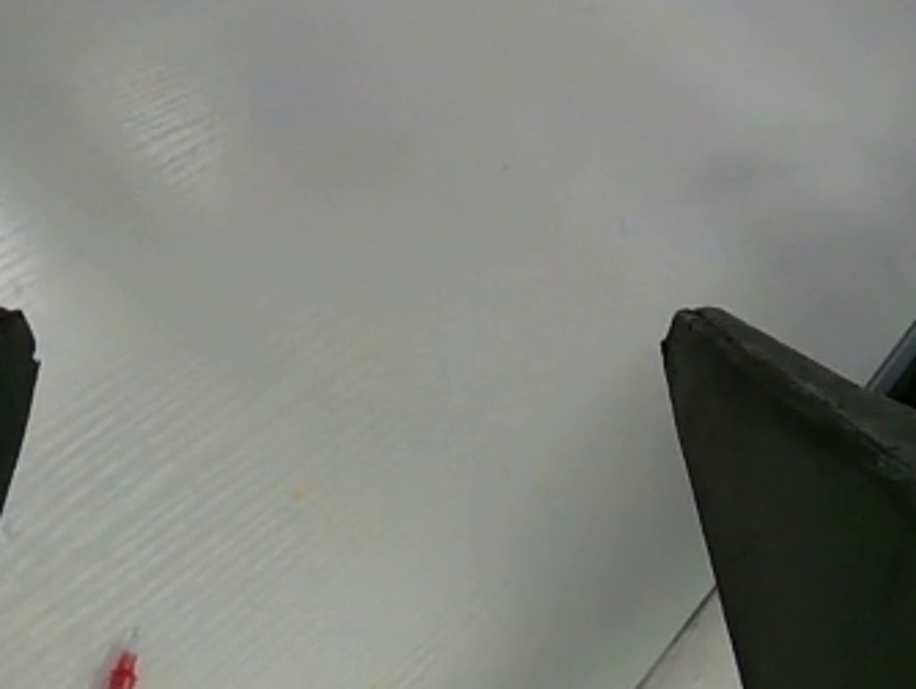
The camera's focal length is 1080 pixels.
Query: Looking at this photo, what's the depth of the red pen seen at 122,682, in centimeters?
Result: Close to 33.1 centimeters.
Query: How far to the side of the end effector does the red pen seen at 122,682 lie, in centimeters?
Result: 7.7 centimeters to the left to line up with the red pen seen at 122,682.
